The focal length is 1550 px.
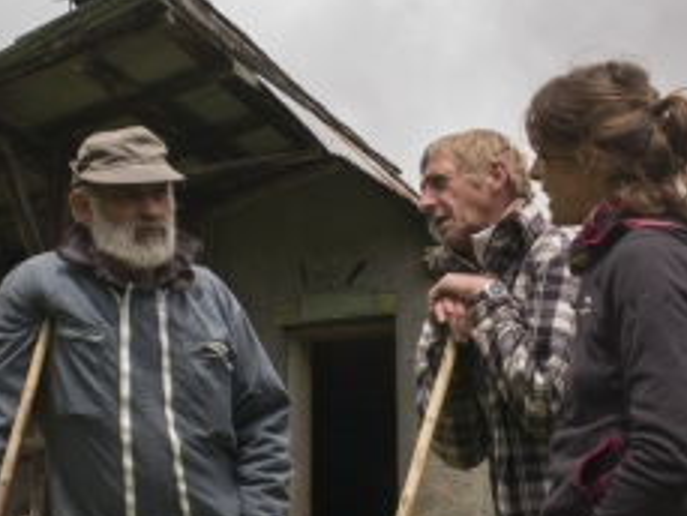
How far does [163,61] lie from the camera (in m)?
10.3

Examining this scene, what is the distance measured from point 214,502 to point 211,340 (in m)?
0.42

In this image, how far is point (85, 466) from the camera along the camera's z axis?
3786 millimetres

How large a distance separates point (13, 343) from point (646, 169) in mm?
1915

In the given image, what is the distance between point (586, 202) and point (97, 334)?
1.56 meters

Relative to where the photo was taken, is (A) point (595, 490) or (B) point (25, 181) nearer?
(A) point (595, 490)

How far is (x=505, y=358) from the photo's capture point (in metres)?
3.10

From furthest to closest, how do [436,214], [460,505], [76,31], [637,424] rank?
1. [460,505]
2. [76,31]
3. [436,214]
4. [637,424]

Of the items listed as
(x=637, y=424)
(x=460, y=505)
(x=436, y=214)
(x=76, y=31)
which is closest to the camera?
(x=637, y=424)

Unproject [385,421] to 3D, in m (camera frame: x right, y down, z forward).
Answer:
(0.46, 1.79, 17.11)

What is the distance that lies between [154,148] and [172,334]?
567 millimetres

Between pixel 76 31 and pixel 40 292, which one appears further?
pixel 76 31

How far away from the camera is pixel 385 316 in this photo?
1210 centimetres

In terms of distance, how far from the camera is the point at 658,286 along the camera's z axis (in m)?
2.50

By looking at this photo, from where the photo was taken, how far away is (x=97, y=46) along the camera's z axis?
9763 millimetres

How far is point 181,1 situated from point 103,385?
19.8 ft

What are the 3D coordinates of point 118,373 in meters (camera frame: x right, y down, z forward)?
(-0.56, 0.29, 3.85)

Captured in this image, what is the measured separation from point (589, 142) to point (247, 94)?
845 cm

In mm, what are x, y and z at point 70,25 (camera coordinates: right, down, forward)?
(-1701, -1450, 9610)

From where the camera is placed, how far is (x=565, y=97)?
2764mm

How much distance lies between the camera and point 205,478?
3822mm

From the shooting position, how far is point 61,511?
12.5ft

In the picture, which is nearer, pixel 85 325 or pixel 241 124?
pixel 85 325
